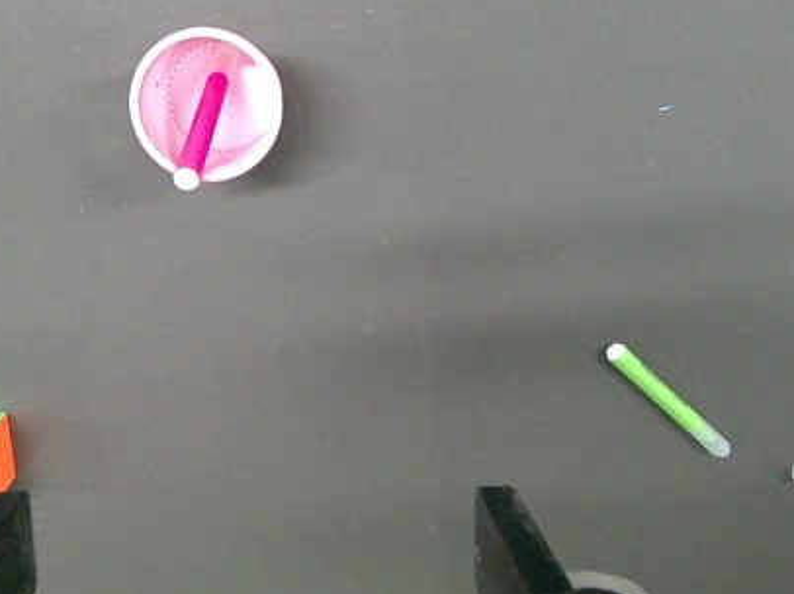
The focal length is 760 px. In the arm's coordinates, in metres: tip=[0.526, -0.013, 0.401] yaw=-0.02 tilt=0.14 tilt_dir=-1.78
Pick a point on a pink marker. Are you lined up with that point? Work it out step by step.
Pink marker: pixel (188, 174)
Going straight down, the gripper lands at: (305, 214)
Offset right in the picture ≈ -0.064 m
Offset up in the picture ≈ 0.044 m
Picture right, in the arm's axes = (cos(yaw), sin(yaw)) = (cos(-0.02), sin(-0.02)) = (1.000, -0.020)
Picture up, in the arm's axes = (-sin(yaw), cos(yaw)) = (0.020, 1.000)
Move = offset right × picture right + offset up × picture up = -0.064 × (1.000, -0.020) + 0.044 × (0.020, 1.000) = (-0.063, 0.045) m
Goal = tip + move = (0.526, -0.013) + (-0.063, 0.045) = (0.463, 0.032) m
Distance to move = √((-0.063)² + 0.045²) = 0.077 m
Lined up (within 0.02 m)? 0.077 ≥ 0.02, so no
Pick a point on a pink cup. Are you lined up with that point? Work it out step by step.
Pink cup: pixel (171, 77)
Going straight down, the gripper lands at: (305, 214)
Offset right in the picture ≈ -0.086 m
Offset up in the picture ≈ 0.100 m
Picture right, in the arm's axes = (cos(yaw), sin(yaw)) = (cos(-0.02), sin(-0.02)) = (1.000, -0.020)
Picture up, in the arm's axes = (-sin(yaw), cos(yaw)) = (0.020, 1.000)
Move = offset right × picture right + offset up × picture up = -0.086 × (1.000, -0.020) + 0.100 × (0.020, 1.000) = (-0.084, 0.102) m
Goal = tip + move = (0.526, -0.013) + (-0.084, 0.102) = (0.442, 0.089) m
Distance to move = √((-0.084)² + 0.102²) = 0.132 m
Lined up (within 0.02 m)? 0.132 ≥ 0.02, so no
